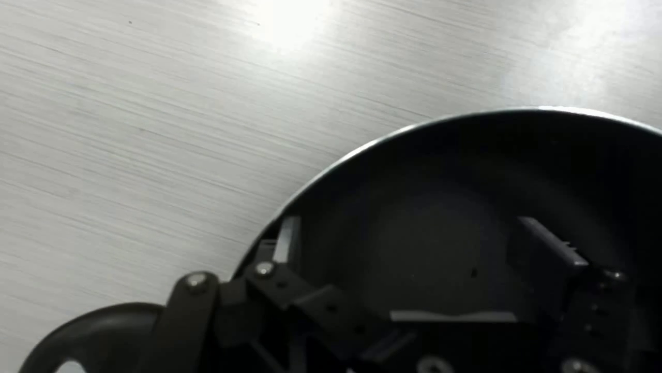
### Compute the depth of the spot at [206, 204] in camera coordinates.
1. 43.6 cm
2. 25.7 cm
2

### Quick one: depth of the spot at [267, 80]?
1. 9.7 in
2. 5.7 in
1

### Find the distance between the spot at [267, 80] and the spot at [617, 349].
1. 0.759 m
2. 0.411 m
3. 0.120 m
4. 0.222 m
4

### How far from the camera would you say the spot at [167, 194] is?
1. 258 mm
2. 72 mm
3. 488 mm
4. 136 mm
1

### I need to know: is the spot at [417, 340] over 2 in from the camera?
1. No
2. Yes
2

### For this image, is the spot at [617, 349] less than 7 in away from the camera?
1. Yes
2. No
1

